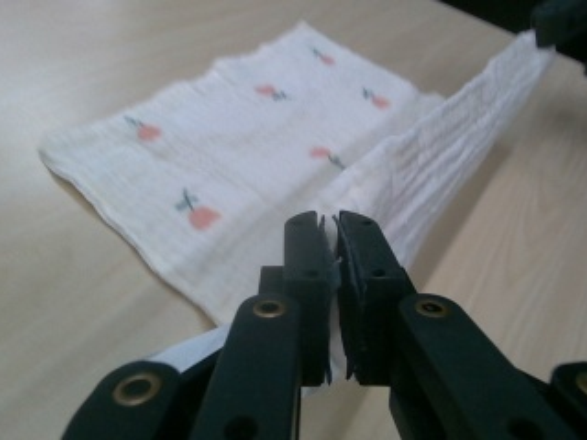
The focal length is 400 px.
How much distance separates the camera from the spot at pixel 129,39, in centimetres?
It's 32.0 centimetres away.
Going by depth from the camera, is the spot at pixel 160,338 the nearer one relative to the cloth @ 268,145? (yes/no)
yes
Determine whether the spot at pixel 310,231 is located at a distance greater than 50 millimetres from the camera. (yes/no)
yes
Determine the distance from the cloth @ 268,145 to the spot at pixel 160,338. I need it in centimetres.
It comes to 14.3 centimetres.
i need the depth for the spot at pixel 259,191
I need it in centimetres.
Maybe 23.4 centimetres.
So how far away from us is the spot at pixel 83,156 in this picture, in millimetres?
Somewhere near 225 millimetres.
